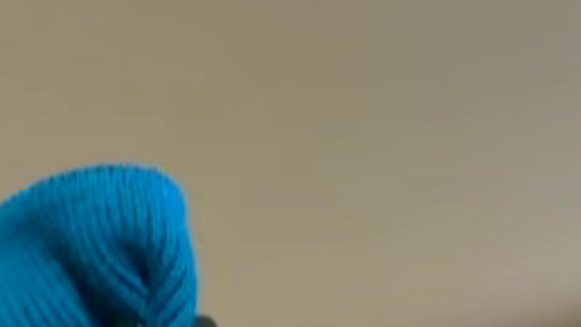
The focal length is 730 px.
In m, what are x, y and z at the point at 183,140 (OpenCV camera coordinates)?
(-0.079, -0.017, 0.530)

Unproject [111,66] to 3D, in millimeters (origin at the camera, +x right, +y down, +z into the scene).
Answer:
(-117, -63, 465)

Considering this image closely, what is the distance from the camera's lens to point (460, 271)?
764 millimetres

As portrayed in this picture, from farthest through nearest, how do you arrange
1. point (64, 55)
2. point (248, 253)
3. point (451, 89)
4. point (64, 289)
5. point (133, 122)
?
point (248, 253) → point (451, 89) → point (133, 122) → point (64, 55) → point (64, 289)

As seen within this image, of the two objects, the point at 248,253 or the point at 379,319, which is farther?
the point at 379,319

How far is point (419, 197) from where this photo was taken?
0.659 m

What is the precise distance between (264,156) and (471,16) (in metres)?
0.180

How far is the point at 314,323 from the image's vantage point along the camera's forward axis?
0.756 metres

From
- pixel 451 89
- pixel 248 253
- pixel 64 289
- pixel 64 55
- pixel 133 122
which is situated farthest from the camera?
pixel 248 253

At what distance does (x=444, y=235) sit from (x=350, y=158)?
16.3 centimetres

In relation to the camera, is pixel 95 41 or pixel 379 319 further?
pixel 379 319

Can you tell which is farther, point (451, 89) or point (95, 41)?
point (451, 89)

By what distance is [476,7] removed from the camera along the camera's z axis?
0.526 meters

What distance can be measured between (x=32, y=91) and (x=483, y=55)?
1.068 ft

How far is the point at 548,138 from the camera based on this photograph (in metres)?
0.652

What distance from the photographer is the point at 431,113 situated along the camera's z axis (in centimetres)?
58.9

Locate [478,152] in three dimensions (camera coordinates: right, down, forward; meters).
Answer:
(0.152, -0.011, 0.640)

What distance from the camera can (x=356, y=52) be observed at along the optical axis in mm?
522

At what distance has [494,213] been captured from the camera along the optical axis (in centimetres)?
70.8

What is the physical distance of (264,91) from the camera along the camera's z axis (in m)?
0.520

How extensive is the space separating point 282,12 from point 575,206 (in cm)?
39.8

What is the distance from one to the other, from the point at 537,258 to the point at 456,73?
297mm

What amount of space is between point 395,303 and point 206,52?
0.392 meters
